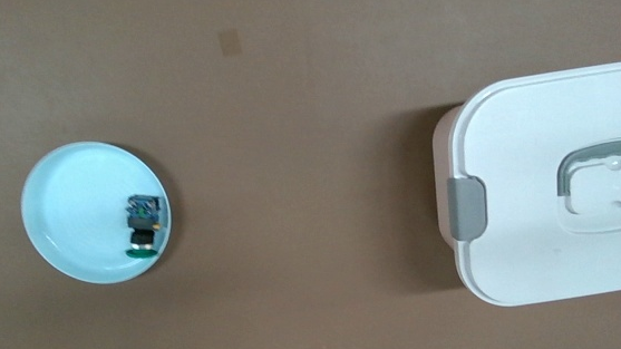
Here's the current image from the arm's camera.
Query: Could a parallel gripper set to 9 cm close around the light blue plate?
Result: nope
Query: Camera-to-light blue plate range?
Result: approx. 55.8 cm
